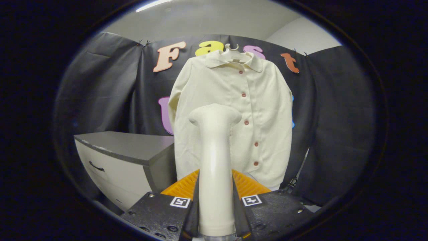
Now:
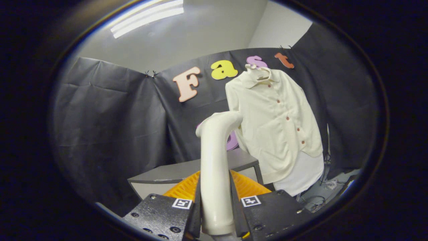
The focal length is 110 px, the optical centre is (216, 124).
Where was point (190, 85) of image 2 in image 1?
[169, 57]
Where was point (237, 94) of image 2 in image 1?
[192, 71]
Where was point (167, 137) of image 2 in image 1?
[127, 102]
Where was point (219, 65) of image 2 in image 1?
[208, 45]
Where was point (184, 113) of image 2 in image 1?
[153, 83]
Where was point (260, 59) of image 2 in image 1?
[261, 51]
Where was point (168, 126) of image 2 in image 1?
[132, 92]
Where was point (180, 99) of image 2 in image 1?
[154, 69]
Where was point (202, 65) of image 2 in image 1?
[192, 42]
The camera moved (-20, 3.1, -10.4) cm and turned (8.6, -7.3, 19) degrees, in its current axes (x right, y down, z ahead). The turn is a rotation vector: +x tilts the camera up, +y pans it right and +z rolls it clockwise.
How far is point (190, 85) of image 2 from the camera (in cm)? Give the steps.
Same point in image 1: (169, 57)
Lens distortion: too large to triangulate
Depth: about 86.3 cm
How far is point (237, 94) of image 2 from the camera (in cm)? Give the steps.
Same point in image 1: (192, 71)
Lens distortion: too large to triangulate
Depth: about 49.2 cm
